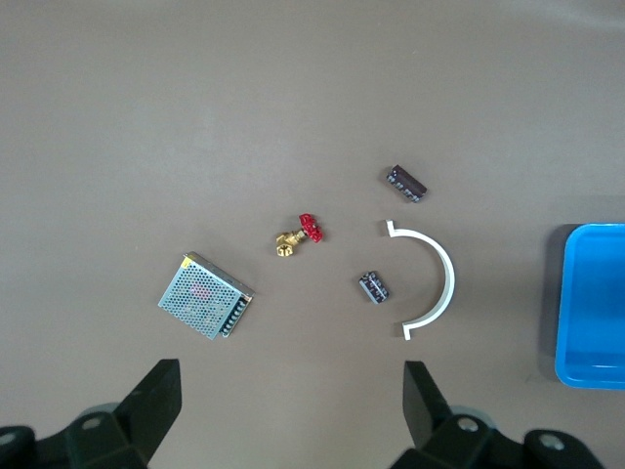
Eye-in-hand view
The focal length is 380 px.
Input: Camera-to-dark cylindrical capacitor at pixel (407,182) range, in inches? Leave out the unit.
Output: 23.0
Input: Now find how far the dark cylindrical capacitor at pixel (407,182) is from the surface at (278,179). [inches] Leave out the unit.
Output: 8.1
Input: Depth to the surface at (563,421), please. [inches] Leave out the unit.
Output: 25.2
Input: What is the true 3D distance from the surface at (43,98) to the surface at (55,293), in inches? Leave out the unit.
Output: 13.3
Input: Guess how far the surface at (512,355) is from the lens. [inches] Leave out the unit.
Output: 24.9
Input: Measure the surface at (397,271) to the surface at (512,355), straight line. [inches] Leave out the unit.
Output: 9.5
Input: Work out how far the surface at (34,49) is from the camera's viewpoint. [inches] Leave out the unit.
Output: 24.5
Input: Estimate the true distance between the surface at (563,421) and the surface at (34,49). [inches] Leave out the unit.
Output: 42.8
